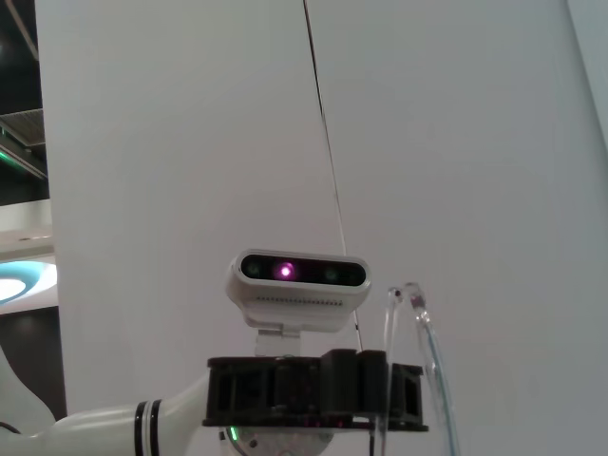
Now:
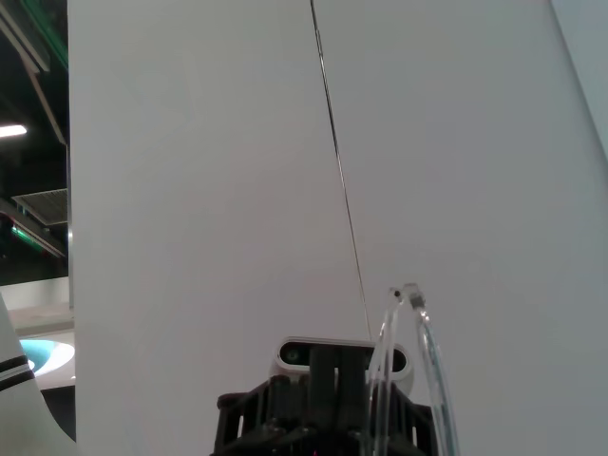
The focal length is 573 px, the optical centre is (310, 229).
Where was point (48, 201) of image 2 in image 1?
[28, 121]
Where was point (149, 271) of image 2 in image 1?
[128, 206]
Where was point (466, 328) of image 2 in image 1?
[443, 262]
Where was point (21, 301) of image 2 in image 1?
[7, 223]
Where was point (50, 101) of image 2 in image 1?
[21, 12]
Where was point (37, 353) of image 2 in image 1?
[27, 274]
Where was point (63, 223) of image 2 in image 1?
[42, 144]
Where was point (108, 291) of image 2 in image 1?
[87, 226]
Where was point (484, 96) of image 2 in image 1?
[471, 22]
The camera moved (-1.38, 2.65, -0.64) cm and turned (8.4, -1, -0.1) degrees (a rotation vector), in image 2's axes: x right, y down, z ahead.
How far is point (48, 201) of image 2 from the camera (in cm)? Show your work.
Match in image 1: (28, 121)
Lens distortion: small
Corrected for the turn = (28, 121) rotated by (-8.4, 1, 0.1) degrees = (45, 206)
Parallax in y = 206 - 201 = 5 px, too small to triangulate
Depth ~ 236.1 cm
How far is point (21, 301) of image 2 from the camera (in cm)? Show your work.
Match in image 1: (7, 223)
Lens distortion: small
Corrected for the turn = (7, 223) rotated by (-8.4, 1, 0.1) degrees = (17, 307)
Parallax in y = 307 - 301 = 6 px, too small to triangulate
Depth ~ 231.2 cm
